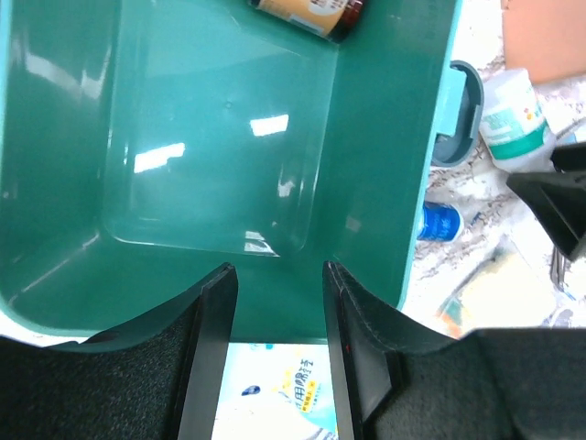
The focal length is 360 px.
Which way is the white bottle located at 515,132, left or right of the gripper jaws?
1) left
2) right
2
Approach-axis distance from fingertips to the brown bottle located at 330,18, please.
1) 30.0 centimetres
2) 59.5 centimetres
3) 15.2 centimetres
3
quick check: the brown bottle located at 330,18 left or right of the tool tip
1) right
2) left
1
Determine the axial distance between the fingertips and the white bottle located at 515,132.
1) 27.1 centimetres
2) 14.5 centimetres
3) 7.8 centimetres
2
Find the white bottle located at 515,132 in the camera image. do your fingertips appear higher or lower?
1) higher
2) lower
2
